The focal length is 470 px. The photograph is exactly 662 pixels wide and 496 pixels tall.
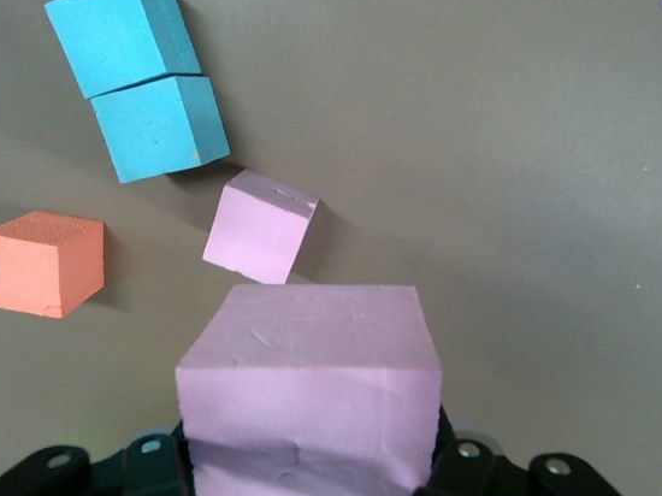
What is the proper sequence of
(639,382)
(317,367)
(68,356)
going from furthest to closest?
(68,356) > (639,382) > (317,367)

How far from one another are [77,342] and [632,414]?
0.520m

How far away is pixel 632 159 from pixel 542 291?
0.403ft

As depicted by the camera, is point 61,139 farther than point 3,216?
No

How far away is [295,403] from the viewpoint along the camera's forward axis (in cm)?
11.4

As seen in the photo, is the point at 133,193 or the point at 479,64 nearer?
the point at 479,64

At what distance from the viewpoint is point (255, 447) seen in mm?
118

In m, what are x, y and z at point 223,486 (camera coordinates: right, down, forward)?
(-0.028, 0.062, 0.122)

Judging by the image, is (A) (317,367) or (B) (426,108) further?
(B) (426,108)

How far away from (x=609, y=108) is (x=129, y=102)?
0.334m

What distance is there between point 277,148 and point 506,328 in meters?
0.244

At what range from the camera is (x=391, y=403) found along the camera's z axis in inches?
4.47

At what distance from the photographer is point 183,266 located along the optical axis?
40.9 cm

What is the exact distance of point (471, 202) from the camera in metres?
0.361

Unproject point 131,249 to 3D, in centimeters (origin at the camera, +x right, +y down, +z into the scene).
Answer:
(-17.1, 0.1, 40.8)

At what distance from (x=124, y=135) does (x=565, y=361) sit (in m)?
0.395

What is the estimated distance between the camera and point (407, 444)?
4.57 inches

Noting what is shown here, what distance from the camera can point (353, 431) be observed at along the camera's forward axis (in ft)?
0.379

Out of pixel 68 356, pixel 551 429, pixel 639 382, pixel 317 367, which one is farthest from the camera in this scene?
pixel 68 356

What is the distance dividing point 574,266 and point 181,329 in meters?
0.346

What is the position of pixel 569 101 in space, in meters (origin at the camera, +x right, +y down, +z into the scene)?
(0.173, -0.106, 0.328)

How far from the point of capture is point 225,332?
131 millimetres

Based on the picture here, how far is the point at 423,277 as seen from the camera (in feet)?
1.272
